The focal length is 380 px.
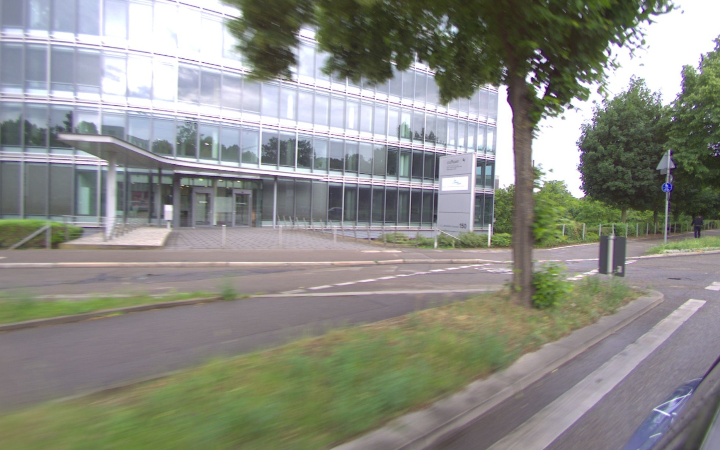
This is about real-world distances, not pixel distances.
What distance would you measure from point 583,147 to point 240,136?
2765 centimetres

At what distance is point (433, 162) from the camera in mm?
37118

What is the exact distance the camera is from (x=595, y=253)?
15.6 meters

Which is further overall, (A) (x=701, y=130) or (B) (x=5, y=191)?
(A) (x=701, y=130)

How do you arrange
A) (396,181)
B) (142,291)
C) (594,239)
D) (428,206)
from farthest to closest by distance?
(428,206) → (396,181) → (594,239) → (142,291)

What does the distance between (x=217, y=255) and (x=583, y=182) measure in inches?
1234

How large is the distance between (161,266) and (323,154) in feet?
70.8

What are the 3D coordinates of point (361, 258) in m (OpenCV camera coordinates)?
(0.04, 1.09, 13.13)

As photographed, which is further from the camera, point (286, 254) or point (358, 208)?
point (358, 208)

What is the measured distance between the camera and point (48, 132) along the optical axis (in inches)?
925

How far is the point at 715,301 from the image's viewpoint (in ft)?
22.5

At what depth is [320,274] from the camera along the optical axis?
1004 centimetres

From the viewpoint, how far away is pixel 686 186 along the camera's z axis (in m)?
34.1

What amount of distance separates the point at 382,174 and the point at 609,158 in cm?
1811

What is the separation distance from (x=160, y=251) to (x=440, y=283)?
10354mm

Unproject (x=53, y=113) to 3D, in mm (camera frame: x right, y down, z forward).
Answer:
(-18989, -6603, 23517)

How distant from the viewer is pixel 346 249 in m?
15.1

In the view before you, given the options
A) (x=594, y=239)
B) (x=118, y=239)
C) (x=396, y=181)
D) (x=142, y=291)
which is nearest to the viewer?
(x=142, y=291)

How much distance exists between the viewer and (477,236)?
17.0 meters

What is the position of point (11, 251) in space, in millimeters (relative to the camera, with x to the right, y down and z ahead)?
(-12128, 881, 13290)

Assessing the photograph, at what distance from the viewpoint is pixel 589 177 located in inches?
1247

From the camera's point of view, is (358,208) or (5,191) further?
(358,208)

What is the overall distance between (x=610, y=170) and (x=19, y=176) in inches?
1592
